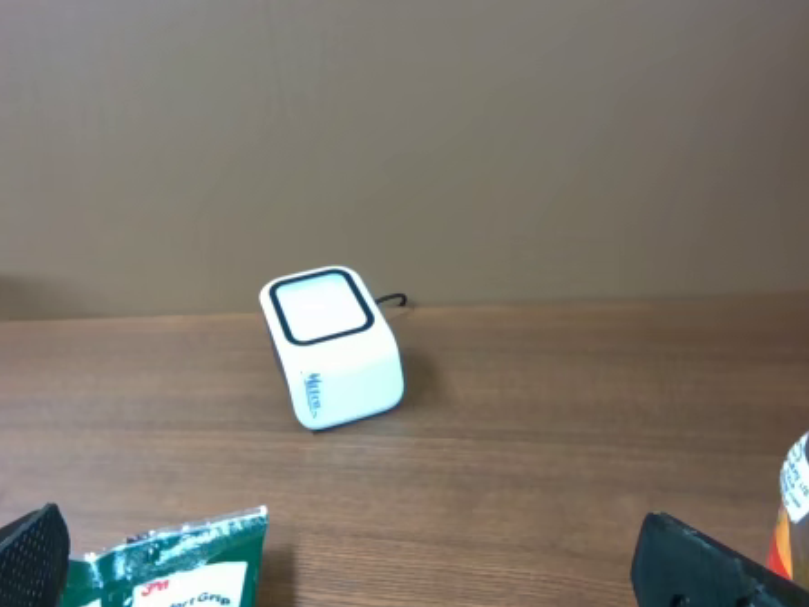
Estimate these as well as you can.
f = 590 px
For the TCP to aim directly at the packet, the required in-plane correction is 98 mm to the left and 175 mm down.
Along the tool axis, the packet sits beyond the tool tip by 138 mm.
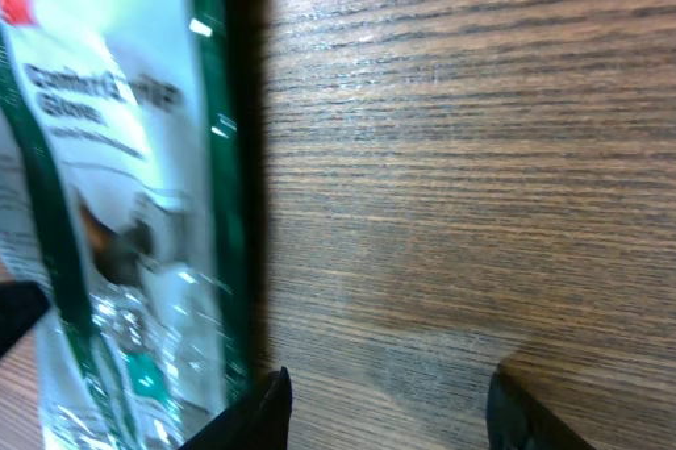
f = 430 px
For the TCP to aim directly at the packet, the required in-plane correction is 77 mm to the left and 38 mm up.
Along the tool axis, the packet sits beyond the tool tip by 39 mm.
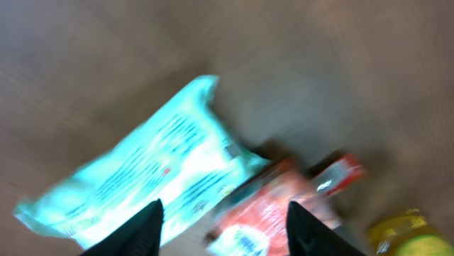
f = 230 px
Along the tool axis, the packet seen at <179, 163> sits beyond the tool tip by 52 mm.
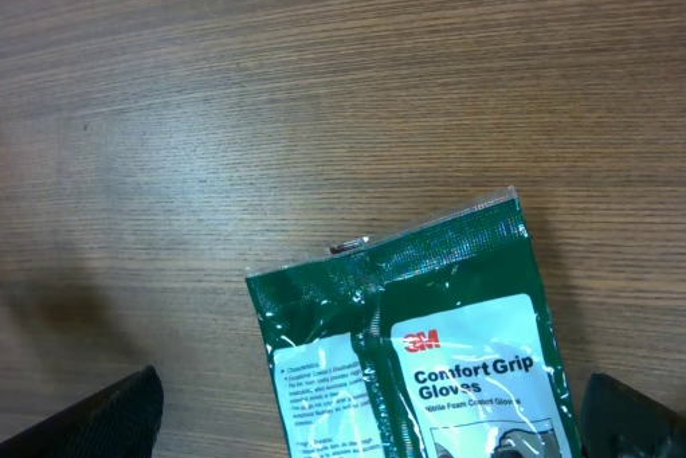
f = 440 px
Along the tool axis, the packet seen at <419, 378> sits beyond the tool tip by 71 mm.
